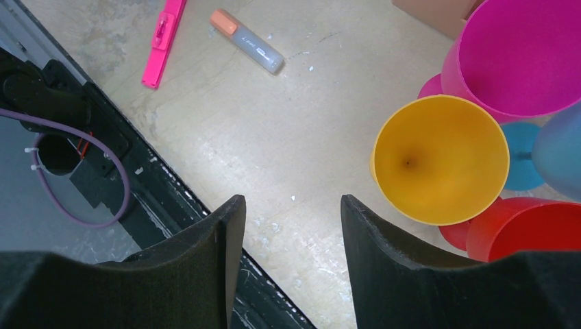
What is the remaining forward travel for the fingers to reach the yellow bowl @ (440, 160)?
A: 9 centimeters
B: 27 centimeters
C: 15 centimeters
A
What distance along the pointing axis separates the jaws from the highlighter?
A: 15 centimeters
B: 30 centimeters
B
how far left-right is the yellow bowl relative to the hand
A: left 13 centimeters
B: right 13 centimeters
B
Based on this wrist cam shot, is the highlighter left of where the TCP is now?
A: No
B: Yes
B
